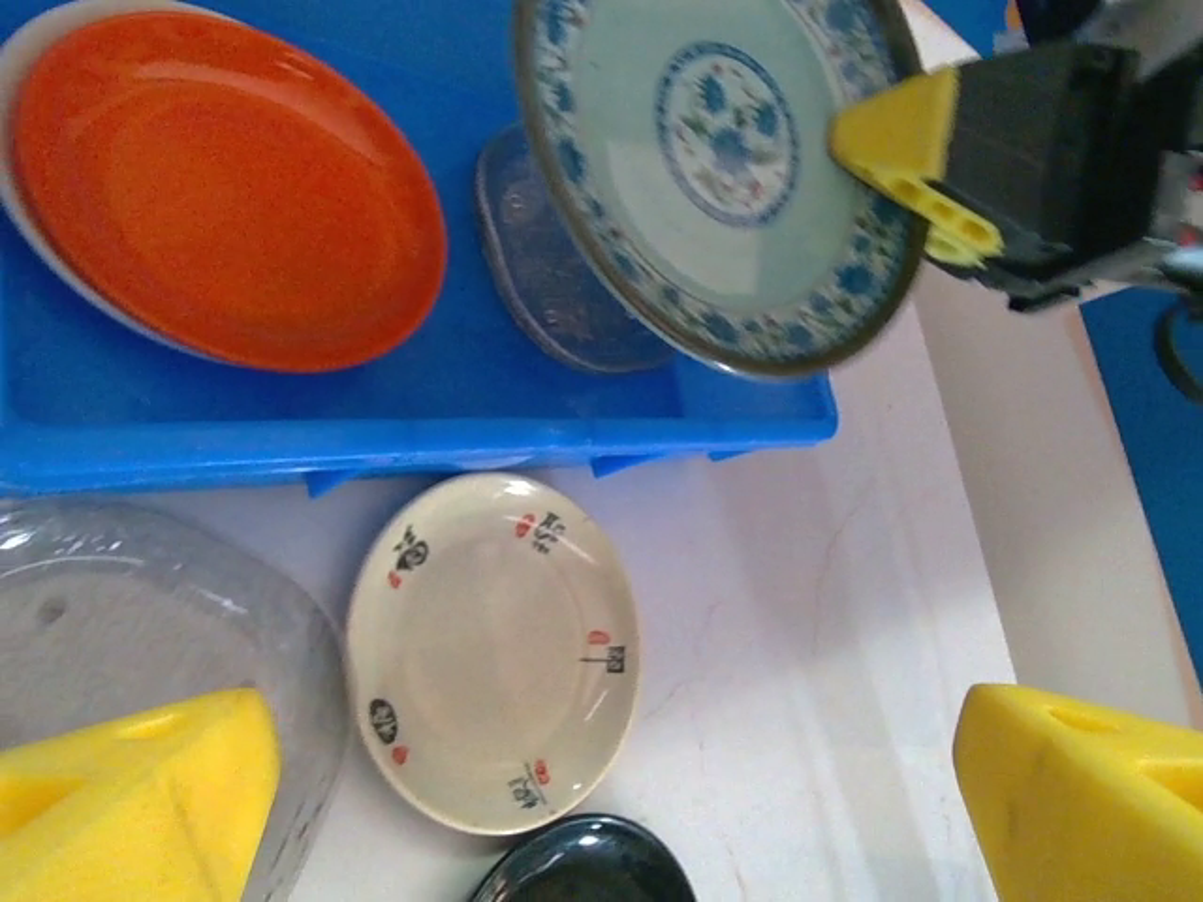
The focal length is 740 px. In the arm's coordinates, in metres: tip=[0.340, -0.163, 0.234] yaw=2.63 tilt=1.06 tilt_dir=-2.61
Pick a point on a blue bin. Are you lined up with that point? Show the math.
Blue bin: at (106, 408)
Spot straight below the gripper: (180, 749)
Error right in the image ≈ -0.046 m
Error up in the image ≈ 0.109 m
Image right, in the arm's axes = (cos(yaw), sin(yaw)) = (cos(2.63), sin(2.63)) = (-0.872, 0.490)
Image up, in the arm's axes = (-sin(yaw), cos(yaw)) = (-0.490, -0.872)
Move = error right * image right + error up * image up = -0.046 * (-0.872, 0.490) + 0.109 * (-0.490, -0.872) = (-0.013, -0.118) m
Goal = tip + move = (0.340, -0.163) + (-0.013, -0.118) = (0.327, -0.281) m
Distance to move = sqrt((-0.013)^2 + (-0.118)^2) = 0.119 m
Lined up (within 0.02 m)? 0.119 >= 0.02, so no
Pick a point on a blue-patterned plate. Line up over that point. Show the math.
Blue-patterned plate: at (679, 117)
Spot straight below the gripper: (180, 749)
Error right in the image ≈ 0.058 m
Error up in the image ≈ 0.171 m
Image right, in the arm's axes = (cos(yaw), sin(yaw)) = (cos(2.63), sin(2.63)) = (-0.872, 0.490)
Image up, in the arm's axes = (-sin(yaw), cos(yaw)) = (-0.490, -0.872)
Move = error right * image right + error up * image up = 0.058 * (-0.872, 0.490) + 0.171 * (-0.490, -0.872) = (-0.134, -0.121) m
Goal = tip + move = (0.340, -0.163) + (-0.134, -0.121) = (0.206, -0.284) m
Distance to move = sqrt((-0.134)^2 + (-0.121)^2) = 0.181 m
Lined up to begin with (within 0.02 m)? 0.181 >= 0.02, so no
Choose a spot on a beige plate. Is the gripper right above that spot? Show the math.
Beige plate: at (495, 624)
Spot straight below the gripper: (180, 749)
Error right in the image ≈ 0.121 m
Error up in the image ≈ 0.054 m
Image right, in the arm's axes = (cos(yaw), sin(yaw)) = (cos(2.63), sin(2.63)) = (-0.872, 0.490)
Image up, in the arm's axes = (-sin(yaw), cos(yaw)) = (-0.490, -0.872)
Move = error right * image right + error up * image up = 0.121 * (-0.872, 0.490) + 0.054 * (-0.490, -0.872) = (-0.132, 0.012) m
Goal = tip + move = (0.340, -0.163) + (-0.132, 0.012) = (0.208, -0.151) m
Distance to move = sqrt((-0.132)^2 + 0.012^2) = 0.133 m
Lined up (within 0.02 m)? 0.133 >= 0.02, so no
